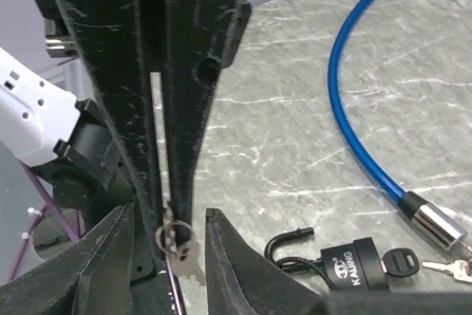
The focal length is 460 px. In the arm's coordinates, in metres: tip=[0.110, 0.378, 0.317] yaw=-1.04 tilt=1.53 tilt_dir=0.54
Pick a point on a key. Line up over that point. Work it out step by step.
Key: at (460, 267)
Spot straight below the gripper: (185, 247)
Gap right in the picture ≈ 0.167 m
Gap up in the picture ≈ 0.092 m (as if seen from straight overhead; perspective puts the point's pixel below the landing spot)
Picture right, in the arm's axes = (cos(yaw), sin(yaw)) = (cos(-1.04), sin(-1.04)) = (0.506, -0.862)
Picture up, in the arm's axes = (-sin(yaw), cos(yaw)) = (0.862, 0.506)
Move = gap right * picture right + gap up * picture up = 0.167 * (0.506, -0.862) + 0.092 * (0.862, 0.506) = (0.164, -0.097) m
New position = tip + move = (0.110, 0.378) + (0.164, -0.097) = (0.274, 0.281) m
Length of the move = sqrt(0.164^2 + (-0.097)^2) = 0.191 m
Lined up already (within 0.02 m)? 0.191 >= 0.02, so no
